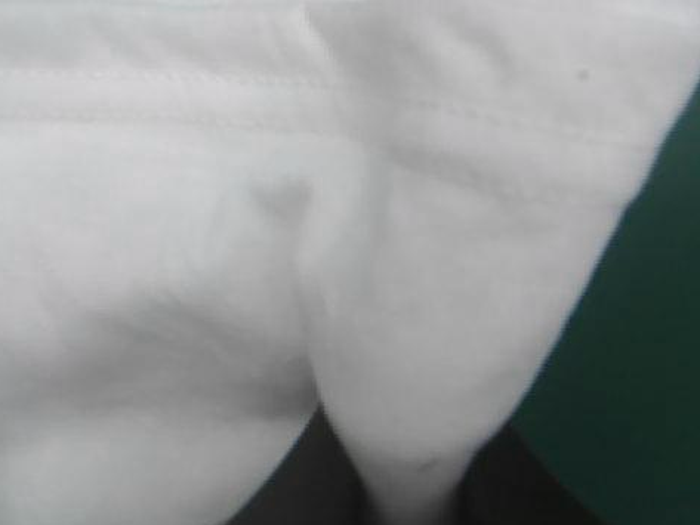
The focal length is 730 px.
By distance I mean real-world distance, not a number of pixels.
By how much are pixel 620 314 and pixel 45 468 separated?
0.127 metres

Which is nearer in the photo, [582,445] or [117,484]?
[117,484]

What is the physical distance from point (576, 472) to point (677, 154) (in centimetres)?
8.5

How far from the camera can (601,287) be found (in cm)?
17.1

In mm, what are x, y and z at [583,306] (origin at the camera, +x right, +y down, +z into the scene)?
(56, 11, 173)

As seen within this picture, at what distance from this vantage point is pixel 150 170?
131mm

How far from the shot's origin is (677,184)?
0.161m

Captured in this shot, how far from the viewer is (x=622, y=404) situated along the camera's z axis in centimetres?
18.0

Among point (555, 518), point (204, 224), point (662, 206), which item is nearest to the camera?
point (555, 518)

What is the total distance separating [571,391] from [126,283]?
11.1cm

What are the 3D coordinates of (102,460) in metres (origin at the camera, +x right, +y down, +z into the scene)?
(-0.044, 0.036, 0.137)

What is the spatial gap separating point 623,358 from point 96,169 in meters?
0.126

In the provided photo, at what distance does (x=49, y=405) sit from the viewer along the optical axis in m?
0.136

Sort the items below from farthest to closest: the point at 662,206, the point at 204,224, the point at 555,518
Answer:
the point at 662,206
the point at 204,224
the point at 555,518

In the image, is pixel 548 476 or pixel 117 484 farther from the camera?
pixel 117 484

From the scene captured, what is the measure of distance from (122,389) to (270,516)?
6.4 cm

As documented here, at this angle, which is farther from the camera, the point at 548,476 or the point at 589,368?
the point at 589,368

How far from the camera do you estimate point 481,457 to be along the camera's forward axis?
0.299 feet

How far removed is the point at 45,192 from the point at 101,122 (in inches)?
0.63

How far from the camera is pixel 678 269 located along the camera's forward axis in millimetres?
167

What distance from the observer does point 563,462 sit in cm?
18.8

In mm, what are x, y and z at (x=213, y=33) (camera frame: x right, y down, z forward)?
(-24, -40, 128)

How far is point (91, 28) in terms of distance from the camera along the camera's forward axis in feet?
0.437
